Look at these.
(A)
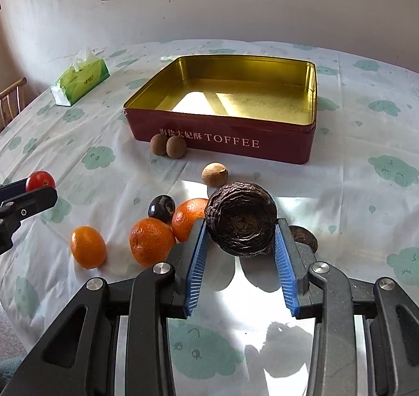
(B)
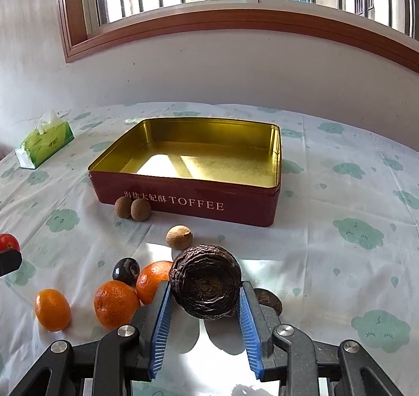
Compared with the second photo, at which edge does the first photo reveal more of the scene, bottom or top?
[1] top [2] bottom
2
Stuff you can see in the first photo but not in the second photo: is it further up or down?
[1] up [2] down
2
